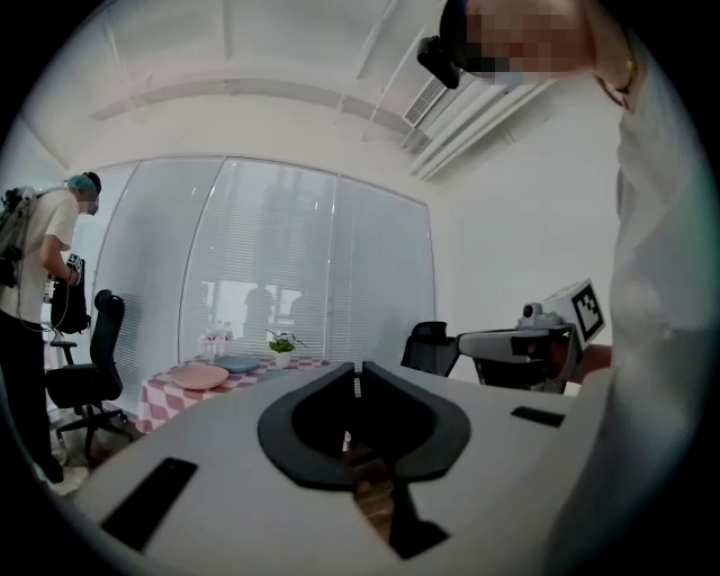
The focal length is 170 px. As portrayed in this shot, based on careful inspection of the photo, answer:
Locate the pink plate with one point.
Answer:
[199, 376]

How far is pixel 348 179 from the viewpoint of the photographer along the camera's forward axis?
149.8 cm

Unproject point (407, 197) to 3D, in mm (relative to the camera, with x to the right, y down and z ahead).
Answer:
(555, -951, 1730)

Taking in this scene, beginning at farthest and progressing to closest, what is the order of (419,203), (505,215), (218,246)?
(419,203), (505,215), (218,246)

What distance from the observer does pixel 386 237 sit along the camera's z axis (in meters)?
1.541

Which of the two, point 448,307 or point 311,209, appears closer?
point 311,209

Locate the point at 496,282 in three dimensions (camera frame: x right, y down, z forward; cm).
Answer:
(118.5, 0.3, 121.1)

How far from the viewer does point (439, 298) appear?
5.347 feet

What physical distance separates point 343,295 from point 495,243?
1425 mm

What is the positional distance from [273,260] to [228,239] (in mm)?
385

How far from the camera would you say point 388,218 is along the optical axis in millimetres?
1590

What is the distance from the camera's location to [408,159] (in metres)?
1.878

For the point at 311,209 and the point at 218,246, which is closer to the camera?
the point at 218,246

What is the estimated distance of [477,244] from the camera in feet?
4.670

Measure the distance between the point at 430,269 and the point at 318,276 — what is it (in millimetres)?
1132

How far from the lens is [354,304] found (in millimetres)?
1328

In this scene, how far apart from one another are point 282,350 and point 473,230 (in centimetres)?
193.8

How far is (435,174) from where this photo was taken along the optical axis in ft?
6.636
